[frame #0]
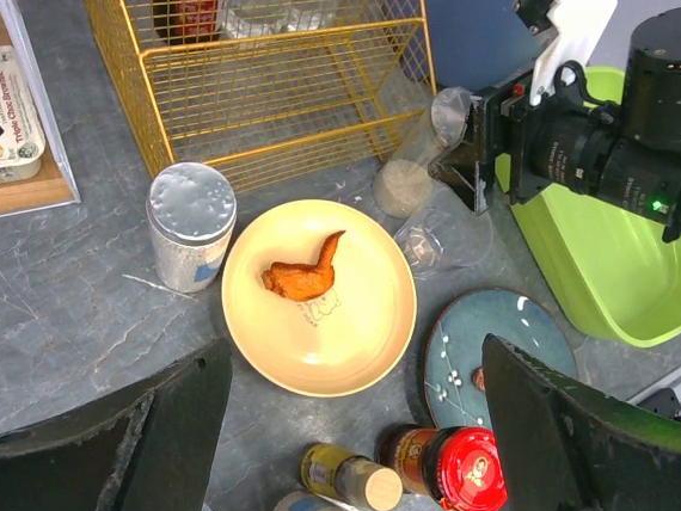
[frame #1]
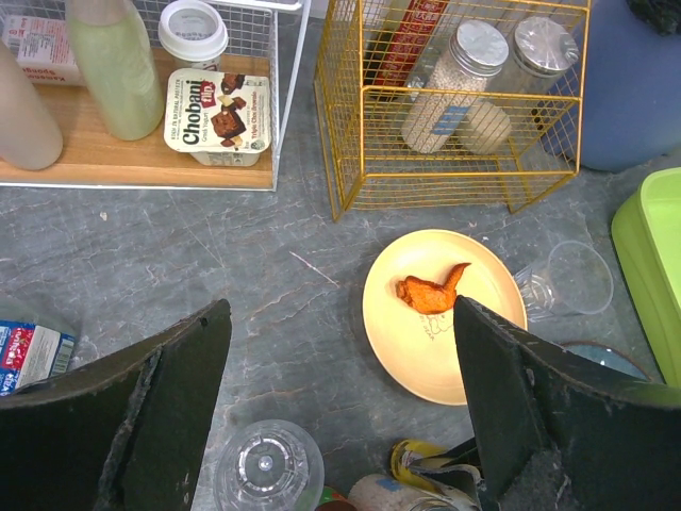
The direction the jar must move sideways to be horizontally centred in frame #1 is left.
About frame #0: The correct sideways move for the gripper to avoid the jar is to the left.
